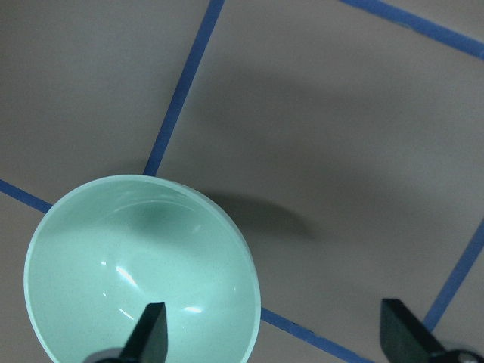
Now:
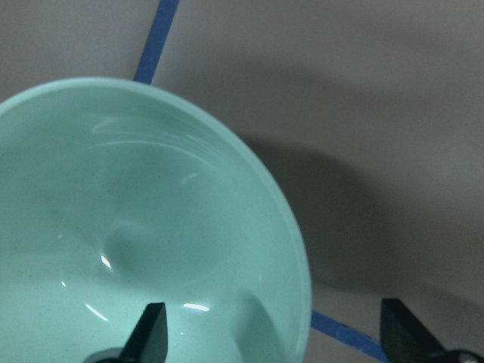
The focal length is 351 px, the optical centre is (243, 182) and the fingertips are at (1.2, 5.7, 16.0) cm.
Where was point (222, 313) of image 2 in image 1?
[210, 314]
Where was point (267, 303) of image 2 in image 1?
[241, 308]
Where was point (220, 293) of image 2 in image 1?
[208, 300]
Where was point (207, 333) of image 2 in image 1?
[200, 327]
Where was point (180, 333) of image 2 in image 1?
[181, 327]
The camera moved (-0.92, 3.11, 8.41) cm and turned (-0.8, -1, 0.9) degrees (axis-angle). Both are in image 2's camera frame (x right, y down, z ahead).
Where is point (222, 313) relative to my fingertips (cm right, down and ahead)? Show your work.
Match in image 1: (210, 314)
Lens distortion: small
Without the rotation = (210, 314) rotated by (0.8, 1, -0.9) degrees = (218, 309)
Parallax in x = 218 - 222 = -4 px, too small to triangulate
Depth ≈ 18.0 cm
Right of the camera = (x - centre x) × depth / focal length = (222 - 243) × 18.0 / 351 = -1.1 cm
Down from the camera = (y - centre y) × depth / focal length = (313 - 182) × 18.0 / 351 = 6.7 cm
From the fingertips = (right, down, depth) - fingertips = (-1.1, 6.7, 18.0) - (1.2, 5.7, 16.0) = (-2.3, 1.0, 2.0) cm
Between the fingers? no
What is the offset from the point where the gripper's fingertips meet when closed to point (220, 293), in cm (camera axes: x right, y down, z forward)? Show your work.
Match in image 1: (208, 300)
Lens distortion: small
Without the rotation = (208, 300) rotated by (0.8, 1, -0.9) degrees = (216, 295)
Parallax in x = 216 - 220 = -4 px, too small to triangulate
Depth ≈ 18.2 cm
Right of the camera = (x - centre x) × depth / focal length = (220 - 243) × 18.2 / 351 = -1.2 cm
Down from the camera = (y - centre y) × depth / focal length = (293 - 182) × 18.2 / 351 = 5.8 cm
From the fingertips = (right, down, depth) - fingertips = (-1.2, 5.8, 18.2) - (1.2, 5.7, 16.0) = (-2.4, 0.1, 2.2) cm
Between the fingers? no
